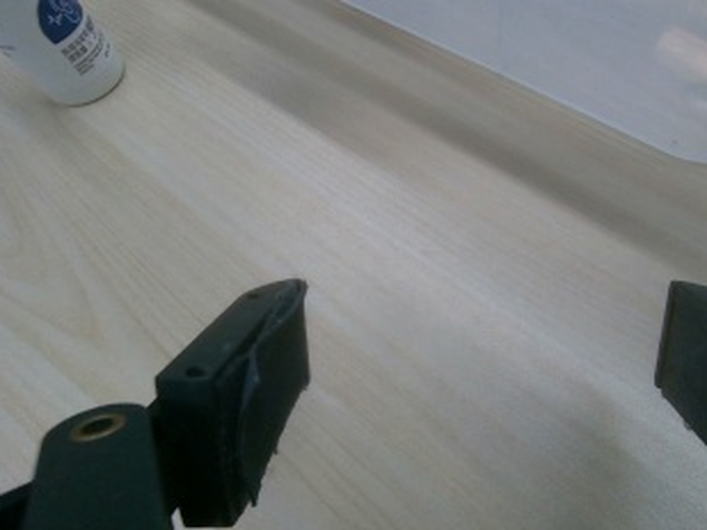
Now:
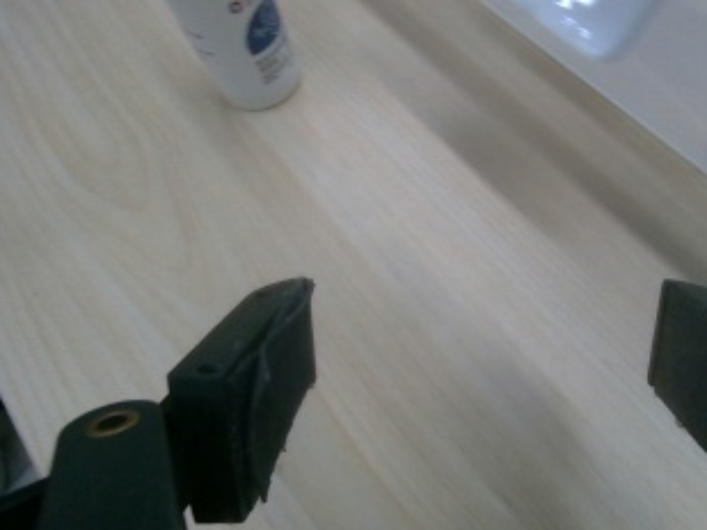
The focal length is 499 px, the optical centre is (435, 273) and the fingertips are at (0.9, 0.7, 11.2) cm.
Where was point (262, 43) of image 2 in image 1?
[62, 31]
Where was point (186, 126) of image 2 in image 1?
[18, 132]
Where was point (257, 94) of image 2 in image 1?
[75, 86]
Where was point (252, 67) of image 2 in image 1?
[60, 57]
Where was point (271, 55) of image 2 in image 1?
[76, 44]
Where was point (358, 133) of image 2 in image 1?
[182, 106]
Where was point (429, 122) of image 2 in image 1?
[248, 84]
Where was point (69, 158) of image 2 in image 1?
out of view
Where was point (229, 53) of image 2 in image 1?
[30, 45]
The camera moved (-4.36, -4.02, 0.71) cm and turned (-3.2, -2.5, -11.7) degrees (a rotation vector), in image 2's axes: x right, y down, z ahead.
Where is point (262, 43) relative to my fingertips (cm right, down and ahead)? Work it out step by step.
In image 1: (62, 31)
Lens distortion: small
Corrected for the turn = (62, 31) rotated by (3.2, 2.5, 11.7) degrees = (142, -66)
Disparity in x = 142 - 262 = -120 px
Pixels from centre = 142 - 435 = -293 px
Depth = (focal length · move right - pixels from centre · move ahead) / disparity = (499 · (-4.36) - (-293) · 0.71) / (-120) = (-2175.64 - (-208.03)) / (-120) = -1967.61 / (-120) = 16.4 cm
Right of the camera = (x - centre x) · depth / focal length = (262 - 435) · 16.4 / 499 = -5.7 cm
Down from the camera = (y - centre y) · depth / focal length = (43 - 273) · 16.4 / 499 = -7.6 cm
From the fingertips = (right, down, depth) - fingertips = (-5.7, -7.6, 16.4) - (0.9, 0.7, 11.2) = (-6.6, -8.3, 5.2) cm
Between the fingers? no
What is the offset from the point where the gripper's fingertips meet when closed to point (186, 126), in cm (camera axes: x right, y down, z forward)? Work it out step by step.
In image 1: (18, 132)
Lens distortion: small
Corrected for the turn = (18, 132) rotated by (3.2, 2.5, 11.7) degrees = (84, 28)
Disparity in x = 84 - 186 = -102 px
Pixels from centre = 84 - 435 = -351 px
Depth = (focal length · move right - pixels from centre · move ahead) / disparity = (499 · (-4.36) - (-351) · 0.71) / (-102) = (-2175.64 - (-249.21)) / (-102) = -1926.43 / (-102) = 18.9 cm
Right of the camera = (x - centre x) · depth / focal length = (186 - 435) · 18.9 / 499 = -9.4 cm
Down from the camera = (y - centre y) · depth / focal length = (126 - 273) · 18.9 / 499 = -5.6 cm
From the fingertips = (right, down, depth) - fingertips = (-9.4, -5.6, 18.9) - (0.9, 0.7, 11.2) = (-10.3, -6.3, 7.7) cm
Between the fingers? no
